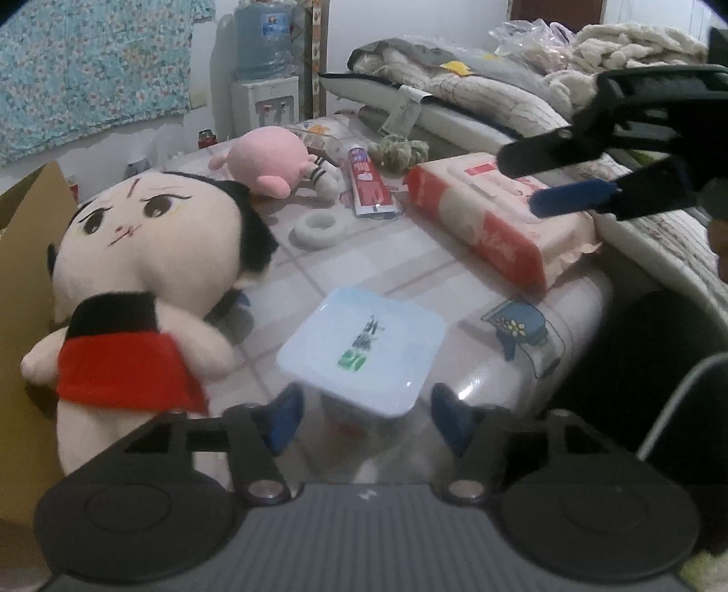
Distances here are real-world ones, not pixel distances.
Distance of the point at (626, 202) relative to the point at (148, 411)? No need to be exact. Say it as you would aloud. Answer: Twenty-nine centimetres.
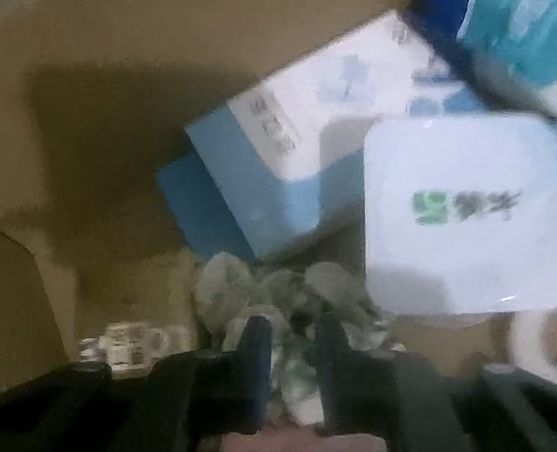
Distance of the point at (529, 95) relative to the point at (238, 97)? No need to be exact. Say it as you would aloud. Answer: Thirteen centimetres.
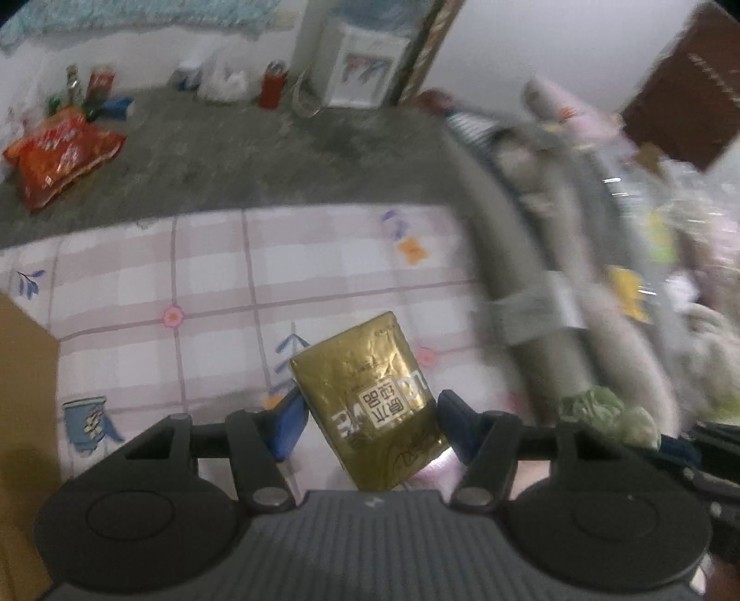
Distance of the point at (309, 458) relative to the point at (178, 287)? No need to be exact. Say it as you would aloud. Answer: Eighteen centimetres.
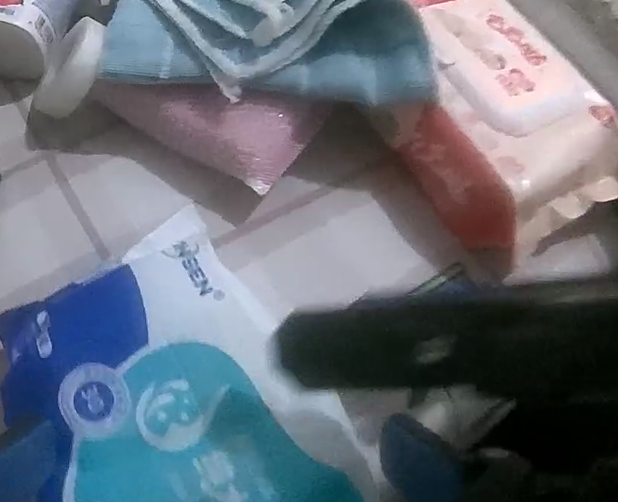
Distance of the point at (502, 473) relative to the point at (111, 72)? No need to be exact. Say it as you would aloud. Answer: Twenty centimetres.
